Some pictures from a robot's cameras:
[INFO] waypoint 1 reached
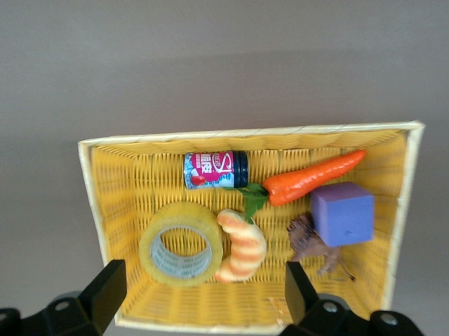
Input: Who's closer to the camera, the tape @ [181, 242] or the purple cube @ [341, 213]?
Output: purple cube
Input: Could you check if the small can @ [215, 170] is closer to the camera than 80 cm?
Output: Yes
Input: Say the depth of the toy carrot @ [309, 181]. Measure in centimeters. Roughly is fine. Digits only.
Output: 35
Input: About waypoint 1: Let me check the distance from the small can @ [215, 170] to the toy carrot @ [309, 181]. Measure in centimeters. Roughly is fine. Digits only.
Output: 12
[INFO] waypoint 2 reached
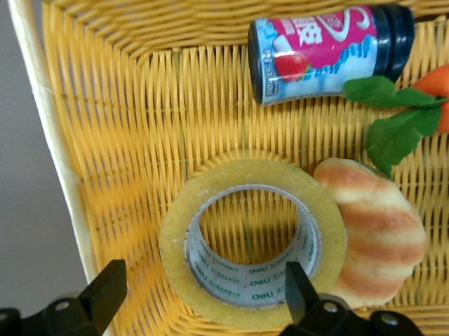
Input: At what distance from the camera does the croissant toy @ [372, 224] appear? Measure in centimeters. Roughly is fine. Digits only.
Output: 17
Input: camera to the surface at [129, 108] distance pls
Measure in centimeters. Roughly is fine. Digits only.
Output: 19
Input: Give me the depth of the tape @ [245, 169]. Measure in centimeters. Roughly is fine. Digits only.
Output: 15
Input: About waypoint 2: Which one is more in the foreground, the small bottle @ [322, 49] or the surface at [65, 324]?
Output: surface at [65, 324]
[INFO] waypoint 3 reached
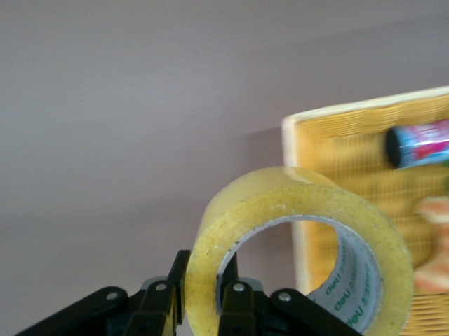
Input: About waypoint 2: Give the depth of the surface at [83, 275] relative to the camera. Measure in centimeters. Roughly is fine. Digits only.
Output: 23
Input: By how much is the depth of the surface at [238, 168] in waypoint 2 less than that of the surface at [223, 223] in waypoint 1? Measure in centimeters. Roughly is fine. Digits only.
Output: 22
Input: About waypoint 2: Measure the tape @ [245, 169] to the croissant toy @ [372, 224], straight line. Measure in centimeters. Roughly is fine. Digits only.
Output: 9
